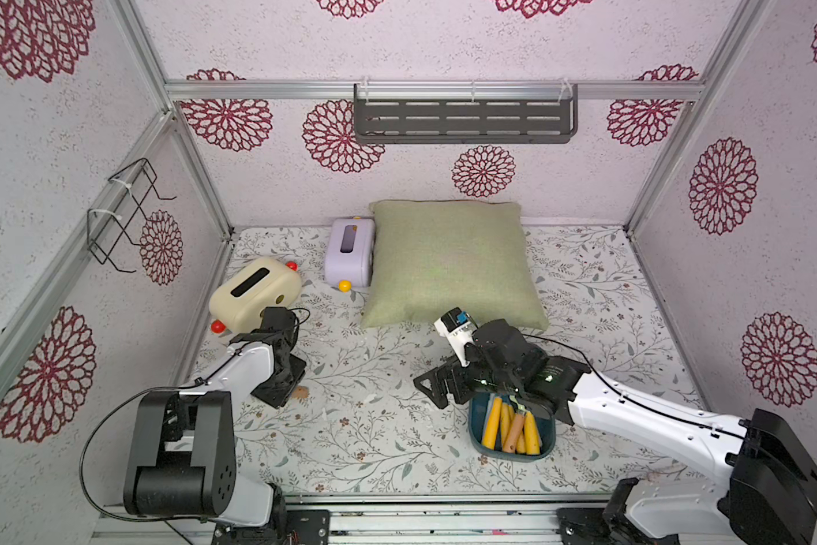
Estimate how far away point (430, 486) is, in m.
0.81
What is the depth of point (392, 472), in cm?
82.4
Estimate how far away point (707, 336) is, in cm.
99.4
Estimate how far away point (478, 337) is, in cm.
63.2
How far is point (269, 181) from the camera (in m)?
1.15
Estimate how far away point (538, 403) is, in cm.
58.0
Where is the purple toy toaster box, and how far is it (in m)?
(351, 245), 1.061 m
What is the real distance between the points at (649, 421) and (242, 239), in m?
1.08
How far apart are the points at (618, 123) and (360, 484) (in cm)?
100.1
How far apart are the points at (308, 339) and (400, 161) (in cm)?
50.7
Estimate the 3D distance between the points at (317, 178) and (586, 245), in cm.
76.9
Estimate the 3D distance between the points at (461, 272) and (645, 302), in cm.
49.6
